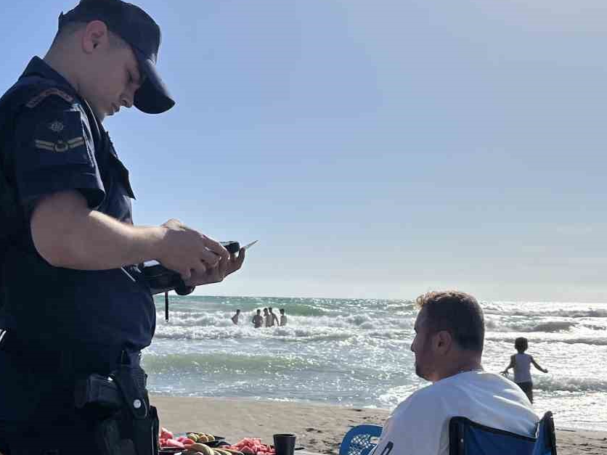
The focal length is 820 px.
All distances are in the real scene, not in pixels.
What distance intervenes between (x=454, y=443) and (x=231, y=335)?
22.6 metres

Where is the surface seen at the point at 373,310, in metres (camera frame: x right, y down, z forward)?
(3.70, 4.50, 44.55)

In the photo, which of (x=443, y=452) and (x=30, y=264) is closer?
(x=30, y=264)

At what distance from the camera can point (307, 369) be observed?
667 inches

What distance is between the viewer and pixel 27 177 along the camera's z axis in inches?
57.1

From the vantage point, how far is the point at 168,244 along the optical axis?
1.54 meters

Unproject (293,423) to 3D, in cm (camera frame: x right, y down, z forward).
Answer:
(-12, 233, 973)

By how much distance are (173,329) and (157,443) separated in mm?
26063

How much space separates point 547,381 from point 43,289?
14.9 metres

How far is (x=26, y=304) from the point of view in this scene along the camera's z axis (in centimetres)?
156

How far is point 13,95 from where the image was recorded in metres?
1.58

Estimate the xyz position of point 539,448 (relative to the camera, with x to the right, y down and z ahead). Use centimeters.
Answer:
(72, 69, 260)

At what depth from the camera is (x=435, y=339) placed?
110 inches

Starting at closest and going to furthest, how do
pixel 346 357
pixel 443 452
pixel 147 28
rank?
pixel 147 28 < pixel 443 452 < pixel 346 357

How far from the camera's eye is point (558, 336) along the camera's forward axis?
3099cm

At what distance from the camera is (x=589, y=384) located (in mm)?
15105

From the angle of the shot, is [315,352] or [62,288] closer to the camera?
[62,288]

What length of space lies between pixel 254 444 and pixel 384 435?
3.45ft

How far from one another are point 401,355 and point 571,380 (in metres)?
5.81

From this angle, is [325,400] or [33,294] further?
[325,400]

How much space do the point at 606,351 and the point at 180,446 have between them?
23.3 meters

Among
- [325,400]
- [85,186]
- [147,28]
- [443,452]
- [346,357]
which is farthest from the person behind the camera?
[346,357]

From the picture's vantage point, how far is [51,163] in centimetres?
145
